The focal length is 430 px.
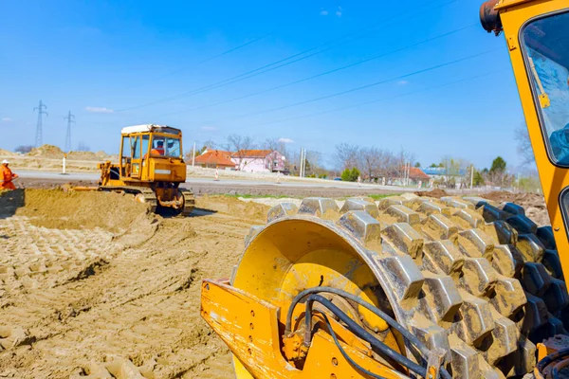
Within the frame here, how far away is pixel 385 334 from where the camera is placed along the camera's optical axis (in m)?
1.98

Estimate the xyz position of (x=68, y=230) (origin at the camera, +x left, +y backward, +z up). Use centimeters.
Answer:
(488, -967, -93)

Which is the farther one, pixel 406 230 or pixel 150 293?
pixel 150 293

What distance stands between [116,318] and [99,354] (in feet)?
3.08

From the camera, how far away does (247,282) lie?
8.66 ft

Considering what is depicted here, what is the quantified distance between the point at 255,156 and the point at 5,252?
67.5 m

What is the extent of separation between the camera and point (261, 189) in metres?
24.7

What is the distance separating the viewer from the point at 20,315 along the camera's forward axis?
4734 millimetres

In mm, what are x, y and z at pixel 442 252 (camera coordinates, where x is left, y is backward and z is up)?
(-753, -2039, -301)

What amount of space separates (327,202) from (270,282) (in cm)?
77

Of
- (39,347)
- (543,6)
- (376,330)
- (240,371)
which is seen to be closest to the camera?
(543,6)

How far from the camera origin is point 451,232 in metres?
2.29

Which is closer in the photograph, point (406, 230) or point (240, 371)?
point (406, 230)

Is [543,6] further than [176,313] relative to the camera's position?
No

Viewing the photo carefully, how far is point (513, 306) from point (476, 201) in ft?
3.72

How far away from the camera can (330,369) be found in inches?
74.8

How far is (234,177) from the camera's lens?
125 ft

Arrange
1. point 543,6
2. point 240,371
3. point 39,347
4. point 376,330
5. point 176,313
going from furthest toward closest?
point 176,313
point 39,347
point 240,371
point 376,330
point 543,6

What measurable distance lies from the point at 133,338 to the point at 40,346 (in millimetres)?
841

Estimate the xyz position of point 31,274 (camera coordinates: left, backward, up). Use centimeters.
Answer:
(361, -611, -121)

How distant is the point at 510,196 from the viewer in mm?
20281

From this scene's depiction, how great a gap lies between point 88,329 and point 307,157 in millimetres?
68805

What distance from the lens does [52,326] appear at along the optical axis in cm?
455
